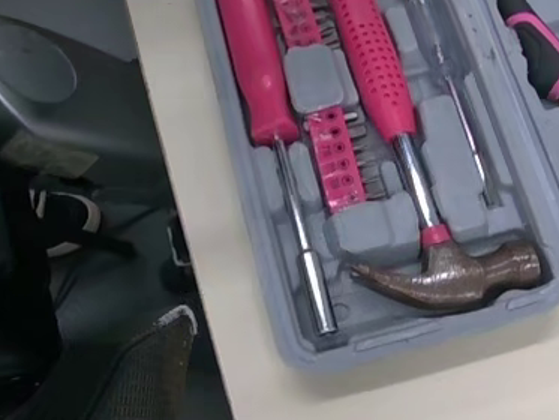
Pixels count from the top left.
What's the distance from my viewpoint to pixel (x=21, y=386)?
~12.7 in
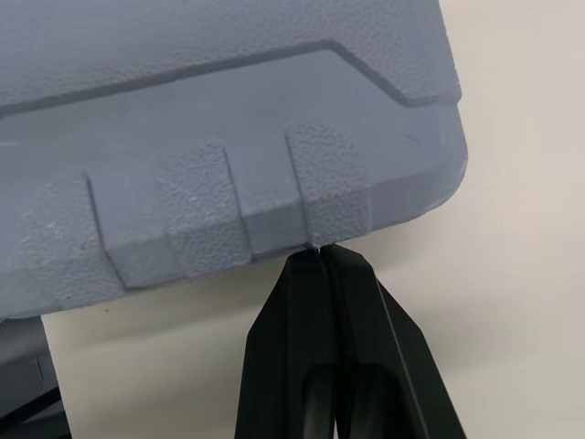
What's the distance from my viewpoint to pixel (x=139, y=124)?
~2.7 in
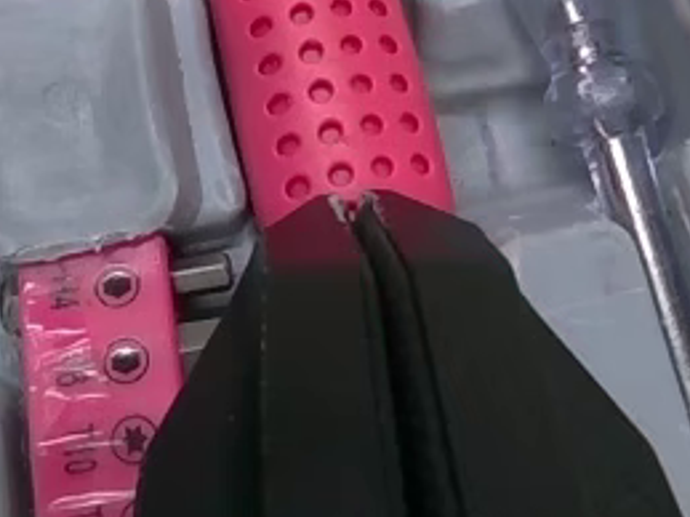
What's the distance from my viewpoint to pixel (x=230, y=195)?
~4.5 in
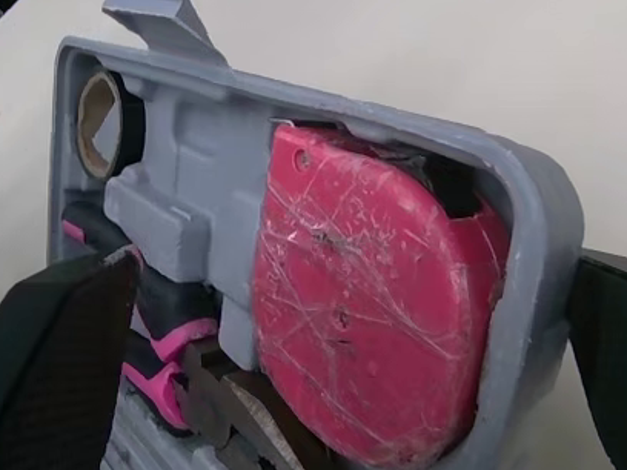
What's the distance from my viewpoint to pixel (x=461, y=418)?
~3.7 in
